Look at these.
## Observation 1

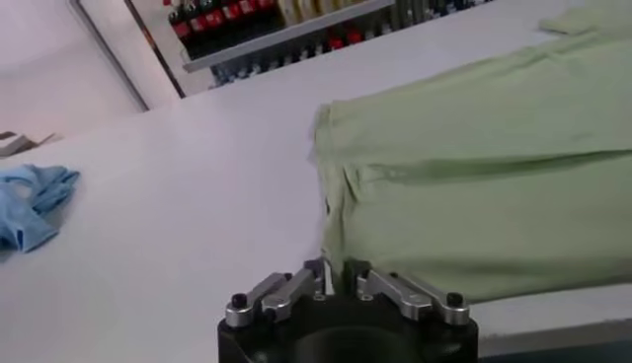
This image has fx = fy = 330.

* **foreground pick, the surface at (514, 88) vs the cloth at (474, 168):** The cloth at (474, 168).
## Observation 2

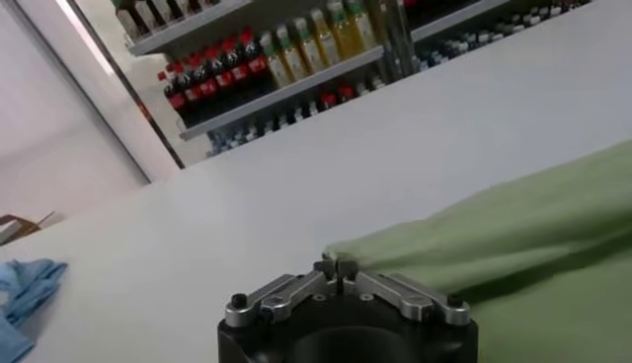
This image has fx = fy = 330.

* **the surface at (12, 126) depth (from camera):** 1.898m.
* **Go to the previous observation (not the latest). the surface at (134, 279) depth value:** 0.325m.
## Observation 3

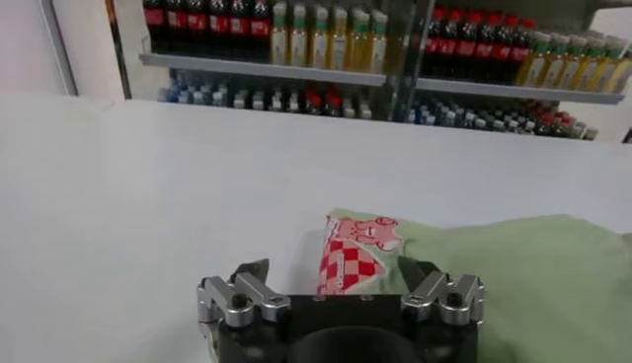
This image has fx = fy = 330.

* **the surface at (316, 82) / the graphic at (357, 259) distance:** 1.233m.
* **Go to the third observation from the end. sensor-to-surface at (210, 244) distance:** 0.331m.
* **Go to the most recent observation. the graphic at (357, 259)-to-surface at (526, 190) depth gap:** 0.146m.
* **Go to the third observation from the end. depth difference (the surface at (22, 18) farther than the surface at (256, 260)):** 1.481m.
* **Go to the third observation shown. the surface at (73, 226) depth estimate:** 0.286m.
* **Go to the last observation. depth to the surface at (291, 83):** 1.426m.
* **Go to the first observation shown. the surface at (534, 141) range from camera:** 0.292m.
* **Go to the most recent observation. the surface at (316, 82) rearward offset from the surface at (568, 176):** 0.926m.
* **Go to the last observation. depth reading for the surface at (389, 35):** 1.178m.
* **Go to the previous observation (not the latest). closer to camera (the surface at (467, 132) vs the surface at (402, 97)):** The surface at (467, 132).
